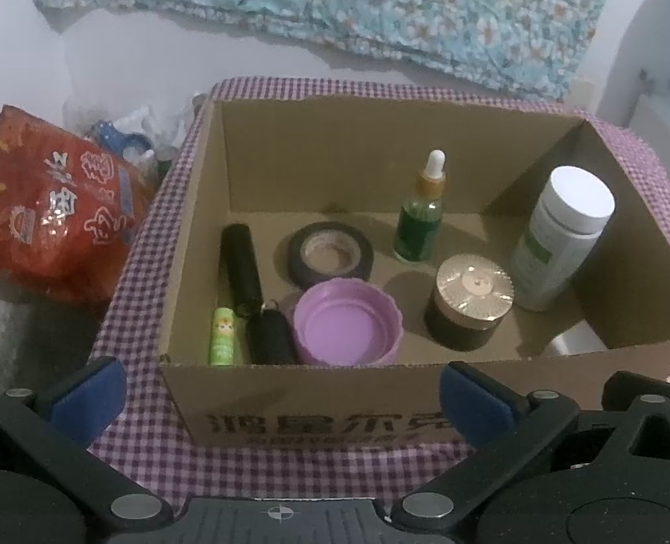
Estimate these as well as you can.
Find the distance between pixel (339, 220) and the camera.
16.4 inches
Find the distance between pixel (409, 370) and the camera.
8.3 inches
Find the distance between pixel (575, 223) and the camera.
11.6 inches
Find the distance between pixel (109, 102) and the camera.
42.0 inches
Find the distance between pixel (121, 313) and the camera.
13.3 inches
